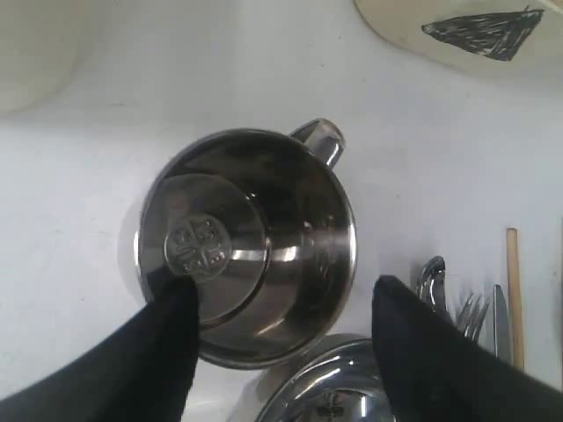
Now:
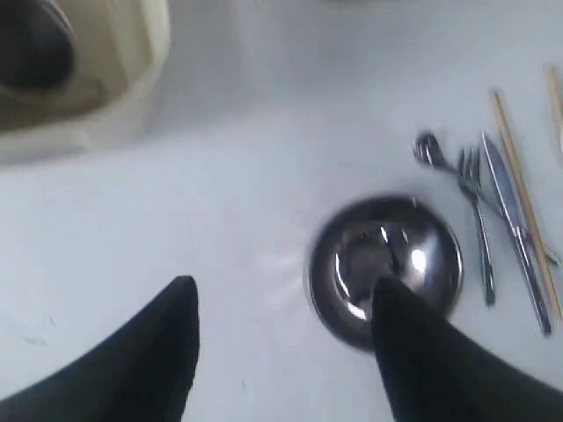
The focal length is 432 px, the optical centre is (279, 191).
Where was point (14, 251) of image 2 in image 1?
out of view
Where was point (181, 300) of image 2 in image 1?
on the gripper
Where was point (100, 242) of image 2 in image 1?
out of view
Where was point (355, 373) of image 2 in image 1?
out of view
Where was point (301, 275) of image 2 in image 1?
out of view
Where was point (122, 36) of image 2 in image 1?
out of view
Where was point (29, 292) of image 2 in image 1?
out of view
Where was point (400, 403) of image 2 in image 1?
on the gripper
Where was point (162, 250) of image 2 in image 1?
out of view
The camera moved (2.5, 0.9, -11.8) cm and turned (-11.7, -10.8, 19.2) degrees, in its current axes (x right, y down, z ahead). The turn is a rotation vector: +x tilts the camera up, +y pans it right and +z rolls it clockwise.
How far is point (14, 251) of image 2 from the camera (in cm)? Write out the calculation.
Match in image 1: out of view, so can't triangulate
Depth ~ 30.8 cm
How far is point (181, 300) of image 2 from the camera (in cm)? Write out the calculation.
Match in image 1: it moves with the camera, so can't triangulate
Depth ~ 10.0 cm
